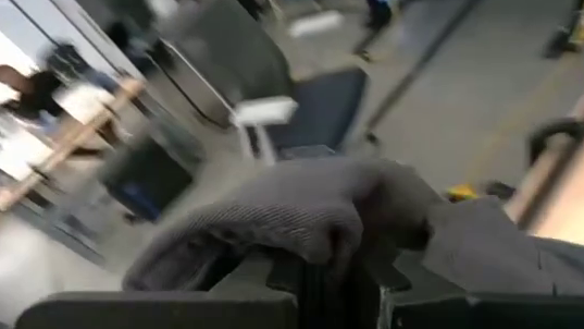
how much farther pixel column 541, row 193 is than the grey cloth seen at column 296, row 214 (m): 0.46
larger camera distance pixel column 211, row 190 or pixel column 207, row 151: pixel column 207, row 151
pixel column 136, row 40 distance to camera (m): 3.15
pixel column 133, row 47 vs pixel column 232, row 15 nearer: pixel column 232, row 15
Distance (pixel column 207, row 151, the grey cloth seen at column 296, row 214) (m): 3.30
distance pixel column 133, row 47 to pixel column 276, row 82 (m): 2.15
